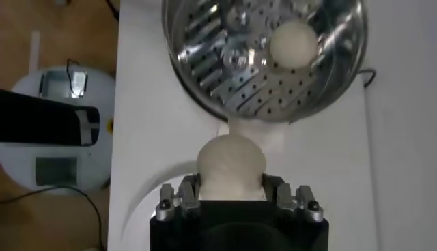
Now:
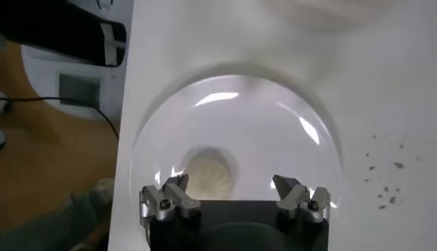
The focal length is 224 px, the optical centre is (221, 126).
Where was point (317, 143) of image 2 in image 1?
hidden
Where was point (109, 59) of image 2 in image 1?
[85, 139]
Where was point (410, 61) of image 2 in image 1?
[306, 142]
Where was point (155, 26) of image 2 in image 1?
[130, 140]
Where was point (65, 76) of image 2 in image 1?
[42, 158]
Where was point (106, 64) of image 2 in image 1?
[82, 144]
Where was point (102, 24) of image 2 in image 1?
[76, 111]
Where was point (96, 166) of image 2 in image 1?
[73, 238]
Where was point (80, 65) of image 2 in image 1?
[57, 147]
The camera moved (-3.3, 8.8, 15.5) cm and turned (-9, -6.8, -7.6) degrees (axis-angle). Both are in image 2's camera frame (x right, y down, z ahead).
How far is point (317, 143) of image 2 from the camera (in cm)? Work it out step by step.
In image 1: hidden, so can't triangulate
Estimated depth ≈ 33.7 cm
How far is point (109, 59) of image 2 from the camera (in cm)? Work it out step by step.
In image 1: (85, 139)
Lens distortion: small
Without the rotation = (85, 139) rotated by (9, 6.8, 7.6) degrees = (120, 89)
Shift in y = 89 − 59 = 30 px
Pixels from centre = 89 − 126 = -37 px
Depth = (focal length × move down − pixels from centre × move ahead) ÷ shift = (224 × 8.8 − (-37) × 15.5) ÷ 30 = (1971.2 − (-573.5)) ÷ 30 = 2544.7 ÷ 30 = 84.8 cm
